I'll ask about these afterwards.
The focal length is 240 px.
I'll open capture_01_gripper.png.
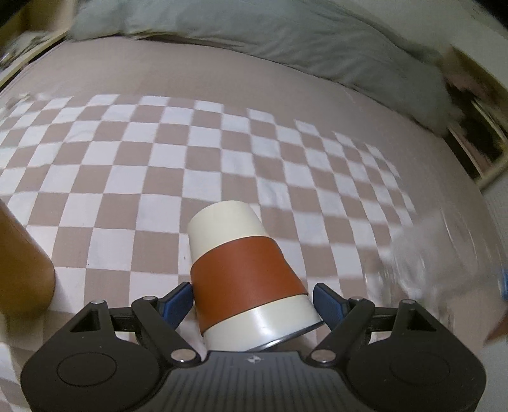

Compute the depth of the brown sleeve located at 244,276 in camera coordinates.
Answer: About 12.5 cm
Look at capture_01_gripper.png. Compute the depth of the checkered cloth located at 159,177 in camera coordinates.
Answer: About 22.6 cm
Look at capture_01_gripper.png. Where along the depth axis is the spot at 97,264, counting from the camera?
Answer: About 16.7 cm
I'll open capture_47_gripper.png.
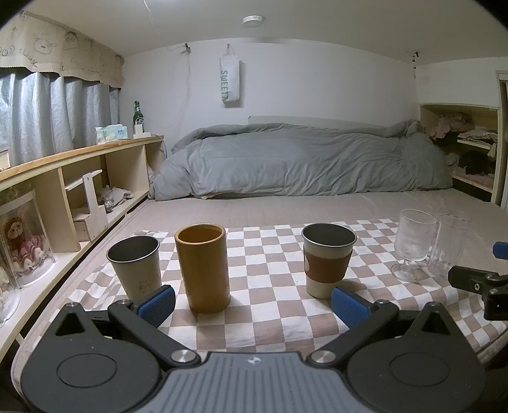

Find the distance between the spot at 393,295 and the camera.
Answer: About 35.1 cm
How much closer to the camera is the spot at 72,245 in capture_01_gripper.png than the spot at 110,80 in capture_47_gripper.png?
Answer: 89.4 cm
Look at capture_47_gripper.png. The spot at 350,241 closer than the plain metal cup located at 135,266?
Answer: No
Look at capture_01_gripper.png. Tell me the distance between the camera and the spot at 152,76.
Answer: About 44.4 cm
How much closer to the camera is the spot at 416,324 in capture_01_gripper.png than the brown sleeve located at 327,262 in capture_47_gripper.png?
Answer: 25.4 cm
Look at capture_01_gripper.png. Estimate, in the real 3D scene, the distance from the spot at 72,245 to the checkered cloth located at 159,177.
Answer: About 11.1 cm
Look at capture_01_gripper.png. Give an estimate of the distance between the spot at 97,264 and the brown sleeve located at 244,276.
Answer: About 13.3 cm
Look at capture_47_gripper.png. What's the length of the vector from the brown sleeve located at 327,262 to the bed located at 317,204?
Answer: About 77.6 cm
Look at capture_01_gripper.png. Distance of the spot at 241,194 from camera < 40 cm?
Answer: Yes
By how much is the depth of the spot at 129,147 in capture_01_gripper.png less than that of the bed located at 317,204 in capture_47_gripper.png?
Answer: 82.9 cm
